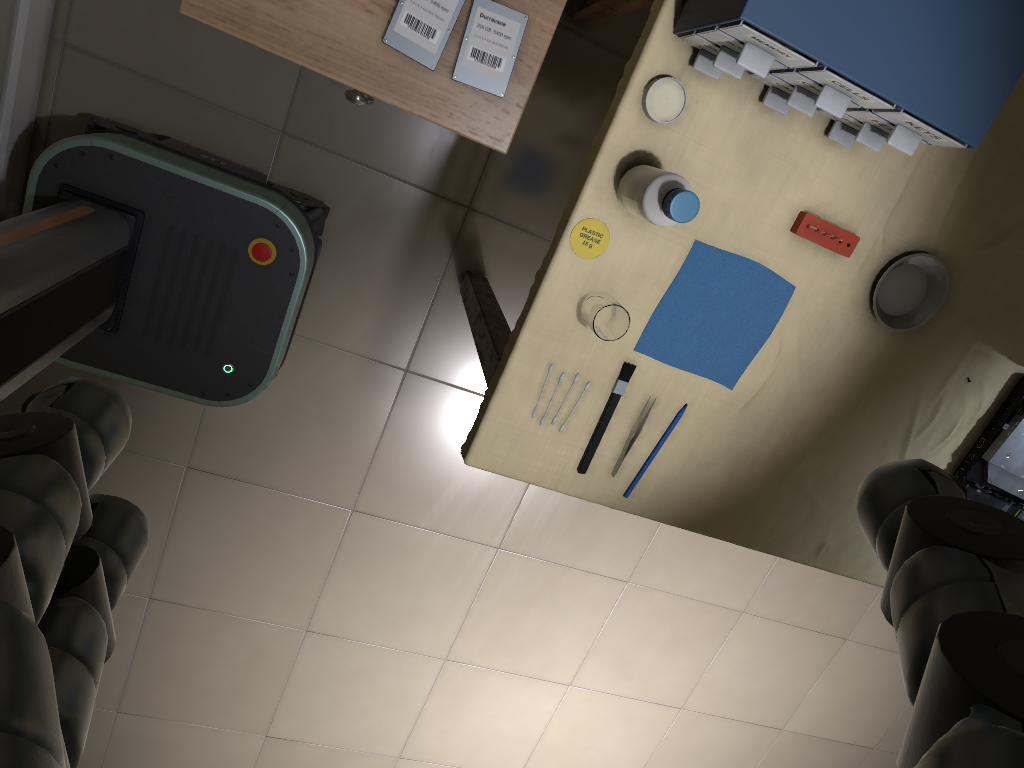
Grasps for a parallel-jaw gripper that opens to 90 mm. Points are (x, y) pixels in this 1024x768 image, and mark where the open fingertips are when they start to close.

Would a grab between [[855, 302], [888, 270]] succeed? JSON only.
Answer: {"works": false, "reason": "off_balance"}

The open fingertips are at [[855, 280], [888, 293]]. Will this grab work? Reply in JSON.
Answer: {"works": true}

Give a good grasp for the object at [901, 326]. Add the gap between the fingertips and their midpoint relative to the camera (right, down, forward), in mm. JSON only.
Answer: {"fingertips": [[919, 279], [938, 251]], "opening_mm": 38, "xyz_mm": [512, -146, 837]}

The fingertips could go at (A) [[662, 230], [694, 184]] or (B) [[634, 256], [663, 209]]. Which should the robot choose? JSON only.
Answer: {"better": "A", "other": "finger_hits_object"}

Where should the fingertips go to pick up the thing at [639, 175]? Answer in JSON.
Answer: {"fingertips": [[648, 239], [684, 158]]}

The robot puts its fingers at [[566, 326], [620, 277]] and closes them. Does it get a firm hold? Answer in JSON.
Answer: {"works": true}

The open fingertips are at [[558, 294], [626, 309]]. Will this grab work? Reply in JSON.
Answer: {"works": false, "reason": "blocked"}

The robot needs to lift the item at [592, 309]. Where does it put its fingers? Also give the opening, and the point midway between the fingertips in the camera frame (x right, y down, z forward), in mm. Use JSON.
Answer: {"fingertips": [[571, 322], [619, 285]], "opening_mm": 68, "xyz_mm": [94, -90, 770]}

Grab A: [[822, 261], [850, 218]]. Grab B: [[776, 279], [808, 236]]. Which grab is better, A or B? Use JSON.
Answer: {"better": "A", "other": "finger_hits_object"}

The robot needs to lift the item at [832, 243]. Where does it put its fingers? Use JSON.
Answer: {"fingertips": [[813, 252], [834, 214]]}

